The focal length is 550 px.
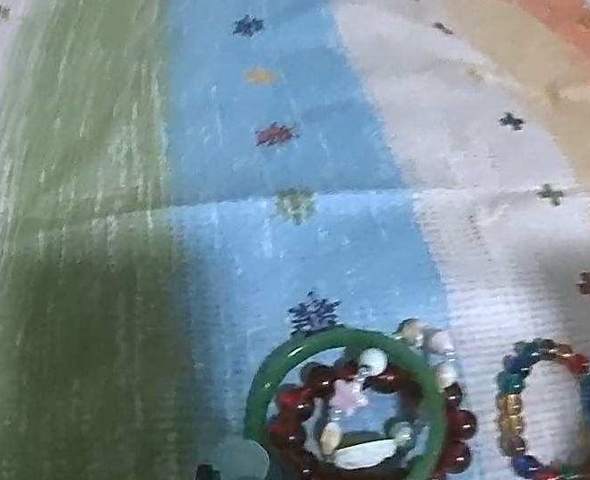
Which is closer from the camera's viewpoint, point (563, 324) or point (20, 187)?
point (563, 324)

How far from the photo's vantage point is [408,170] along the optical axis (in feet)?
0.95

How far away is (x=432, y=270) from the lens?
0.819 feet

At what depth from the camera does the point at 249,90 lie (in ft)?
1.05

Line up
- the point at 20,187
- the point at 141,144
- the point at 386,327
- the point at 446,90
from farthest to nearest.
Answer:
the point at 446,90 → the point at 141,144 → the point at 20,187 → the point at 386,327

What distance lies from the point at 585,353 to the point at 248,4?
12.72 inches

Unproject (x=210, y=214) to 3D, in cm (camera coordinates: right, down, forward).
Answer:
(-4.0, -1.2, 25.9)

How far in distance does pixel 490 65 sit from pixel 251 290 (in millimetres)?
260

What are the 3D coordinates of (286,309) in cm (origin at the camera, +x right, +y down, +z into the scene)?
(-0.4, 2.9, 23.2)

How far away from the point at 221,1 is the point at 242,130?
15.4 centimetres

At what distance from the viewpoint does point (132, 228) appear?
25.0cm

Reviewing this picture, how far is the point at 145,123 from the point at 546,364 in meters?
0.24

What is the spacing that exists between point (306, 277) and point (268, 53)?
0.578ft

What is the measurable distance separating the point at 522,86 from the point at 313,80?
0.499 ft

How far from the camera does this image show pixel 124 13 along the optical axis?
0.37 m

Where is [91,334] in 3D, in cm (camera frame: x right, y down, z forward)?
(-8.4, 3.7, 21.4)

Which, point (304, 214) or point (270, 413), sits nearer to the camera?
point (270, 413)

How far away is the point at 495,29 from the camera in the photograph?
413 millimetres

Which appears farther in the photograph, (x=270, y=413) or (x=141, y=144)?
(x=141, y=144)

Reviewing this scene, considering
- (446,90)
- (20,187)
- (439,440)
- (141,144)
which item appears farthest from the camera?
(446,90)

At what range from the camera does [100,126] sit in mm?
293

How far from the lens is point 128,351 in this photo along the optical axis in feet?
0.69

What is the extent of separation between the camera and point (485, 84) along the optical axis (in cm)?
35.3
